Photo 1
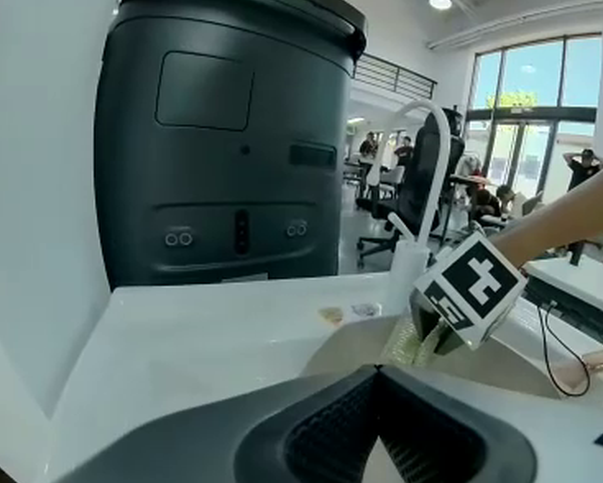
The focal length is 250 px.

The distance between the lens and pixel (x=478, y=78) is 396 cm.
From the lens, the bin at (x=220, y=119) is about 40 cm away.
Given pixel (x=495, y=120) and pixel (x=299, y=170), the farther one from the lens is pixel (x=495, y=120).
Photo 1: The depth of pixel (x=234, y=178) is 45 cm.
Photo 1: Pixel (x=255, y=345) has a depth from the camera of 30 cm.
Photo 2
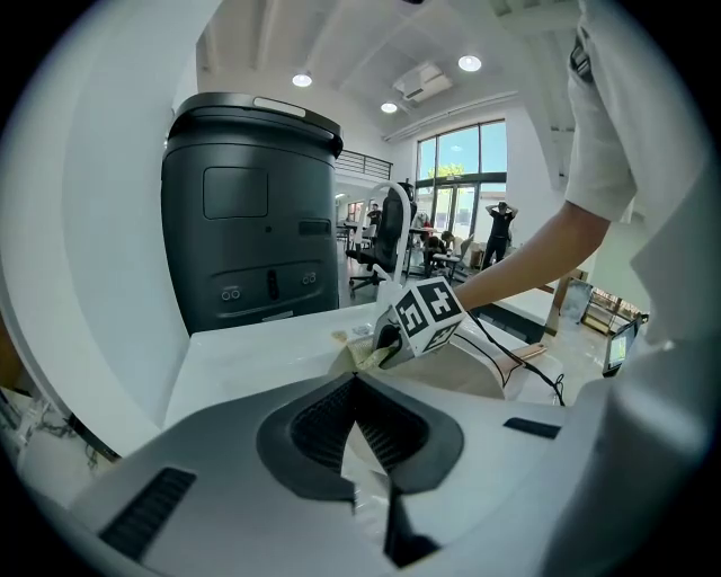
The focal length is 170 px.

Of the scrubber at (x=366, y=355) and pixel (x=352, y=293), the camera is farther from pixel (x=352, y=293).
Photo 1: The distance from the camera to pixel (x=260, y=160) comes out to 46 cm.
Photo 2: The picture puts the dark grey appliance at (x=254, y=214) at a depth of 35 cm.
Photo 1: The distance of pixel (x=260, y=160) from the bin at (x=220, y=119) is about 10 cm.
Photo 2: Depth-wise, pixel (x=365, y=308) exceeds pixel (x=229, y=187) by 18 cm.
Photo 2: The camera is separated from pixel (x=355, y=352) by 32 cm.
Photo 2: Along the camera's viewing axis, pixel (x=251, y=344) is 29 cm out.
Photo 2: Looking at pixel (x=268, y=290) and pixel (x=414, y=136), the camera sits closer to pixel (x=268, y=290).
